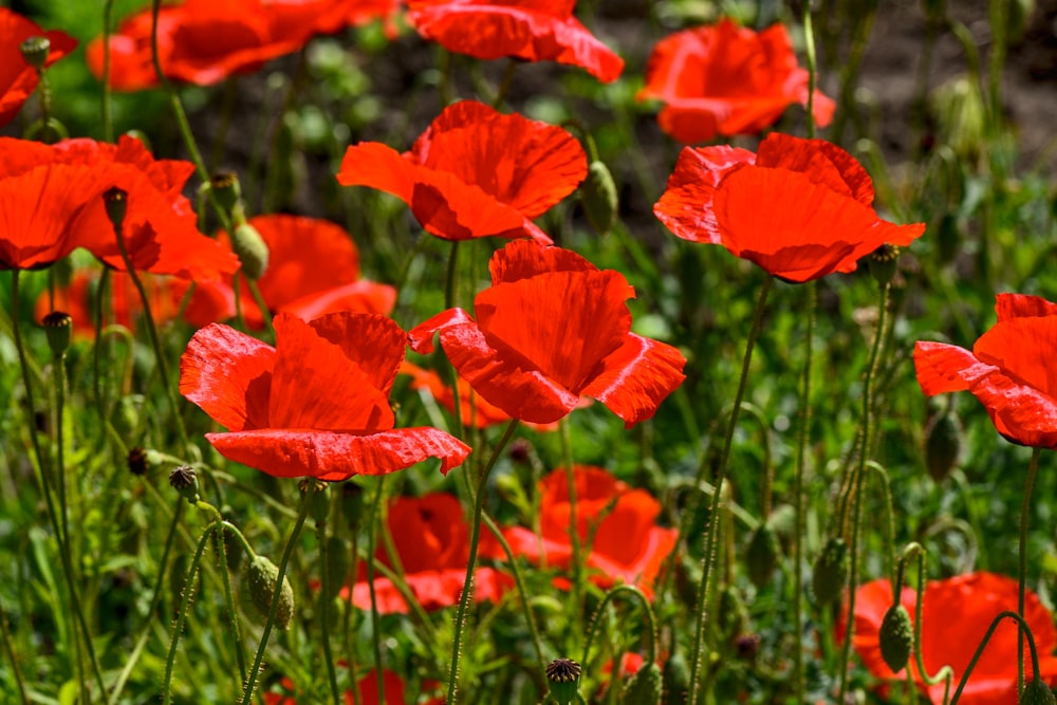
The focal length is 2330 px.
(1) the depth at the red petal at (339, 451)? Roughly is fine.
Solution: Depth: 22 inches.
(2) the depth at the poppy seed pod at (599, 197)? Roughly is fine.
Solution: Depth: 30 inches.
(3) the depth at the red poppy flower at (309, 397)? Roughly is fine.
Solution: Depth: 23 inches.
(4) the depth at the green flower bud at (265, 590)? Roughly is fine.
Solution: Depth: 24 inches.
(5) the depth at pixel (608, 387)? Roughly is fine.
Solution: Depth: 23 inches.
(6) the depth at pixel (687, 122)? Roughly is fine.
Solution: Depth: 35 inches.
